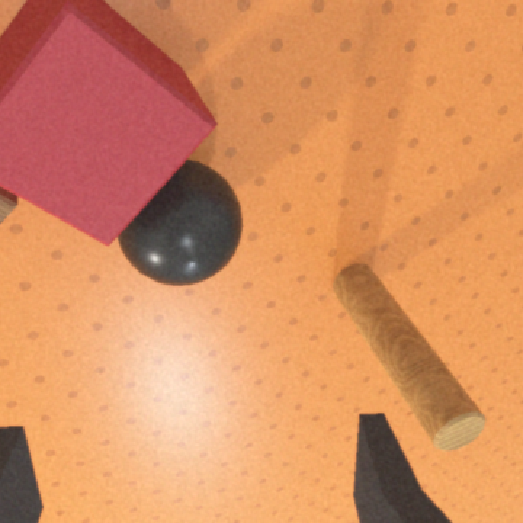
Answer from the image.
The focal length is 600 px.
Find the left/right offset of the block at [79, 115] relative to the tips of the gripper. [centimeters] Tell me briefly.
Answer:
For the block at [79, 115]: 2.9cm to the left.
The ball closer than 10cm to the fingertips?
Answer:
yes
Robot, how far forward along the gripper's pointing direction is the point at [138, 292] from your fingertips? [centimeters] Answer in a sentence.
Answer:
I'd say 12.6cm.
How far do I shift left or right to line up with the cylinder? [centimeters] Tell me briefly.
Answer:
7.4cm to the right to line up with the cylinder.
